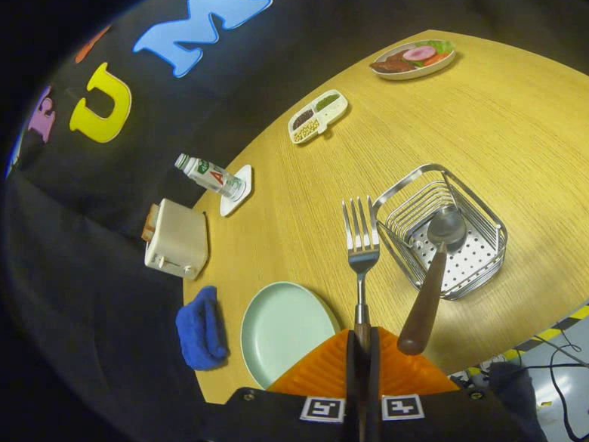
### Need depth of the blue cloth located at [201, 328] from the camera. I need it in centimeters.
46.1 centimetres.

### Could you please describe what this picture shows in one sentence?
A robot gripper holds a fork over a wooden table set with a wire basket containing a spoon, a plate, a toaster, a bottle, a cloth and some food items.

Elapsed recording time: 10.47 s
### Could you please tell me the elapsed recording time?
10.47 s

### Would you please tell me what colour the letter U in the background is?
Yellow

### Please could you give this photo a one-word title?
Tableware

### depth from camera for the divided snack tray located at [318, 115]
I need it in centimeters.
58.1 centimetres.

